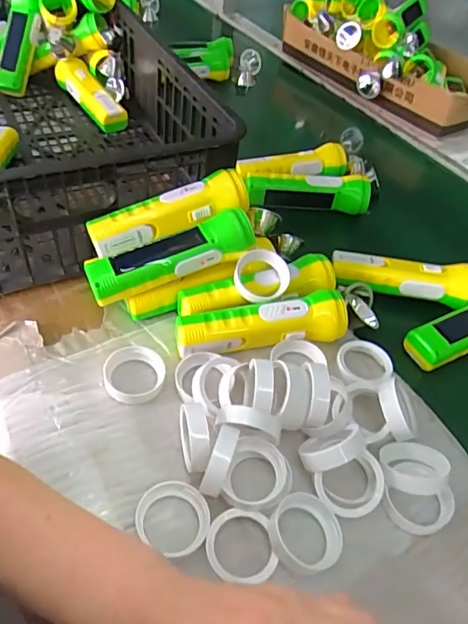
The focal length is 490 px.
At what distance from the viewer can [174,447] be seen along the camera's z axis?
0.406 metres

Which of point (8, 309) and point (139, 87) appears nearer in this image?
point (8, 309)

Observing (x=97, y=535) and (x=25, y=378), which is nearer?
(x=97, y=535)

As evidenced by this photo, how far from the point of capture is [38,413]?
0.411 metres

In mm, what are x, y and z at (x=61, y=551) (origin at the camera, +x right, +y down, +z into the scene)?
(-95, 132, 271)

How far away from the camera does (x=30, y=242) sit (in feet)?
1.774

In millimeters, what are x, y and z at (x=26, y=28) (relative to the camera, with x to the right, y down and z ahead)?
(-291, -397, 691)

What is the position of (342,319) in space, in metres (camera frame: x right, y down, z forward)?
(0.100, 0.007, 0.457)

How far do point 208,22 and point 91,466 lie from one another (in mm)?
955

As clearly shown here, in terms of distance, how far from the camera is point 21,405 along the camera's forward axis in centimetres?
41.6

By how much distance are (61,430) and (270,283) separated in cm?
23.1

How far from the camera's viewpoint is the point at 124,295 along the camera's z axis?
1.528 feet

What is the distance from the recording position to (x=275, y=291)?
46.9 cm

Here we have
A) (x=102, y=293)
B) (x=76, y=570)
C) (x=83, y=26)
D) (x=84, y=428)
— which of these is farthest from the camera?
(x=83, y=26)

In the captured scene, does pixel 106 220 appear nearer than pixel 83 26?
Yes

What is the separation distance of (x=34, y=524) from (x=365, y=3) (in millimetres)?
788

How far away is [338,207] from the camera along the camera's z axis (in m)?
0.618

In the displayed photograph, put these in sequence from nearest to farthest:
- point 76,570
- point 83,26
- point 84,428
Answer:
1. point 76,570
2. point 84,428
3. point 83,26

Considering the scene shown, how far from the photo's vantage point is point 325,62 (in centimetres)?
79.1

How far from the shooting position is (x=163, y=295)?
0.481m

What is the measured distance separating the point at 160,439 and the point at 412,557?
8.30 inches

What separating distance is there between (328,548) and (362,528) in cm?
3.5

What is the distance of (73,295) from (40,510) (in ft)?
0.879
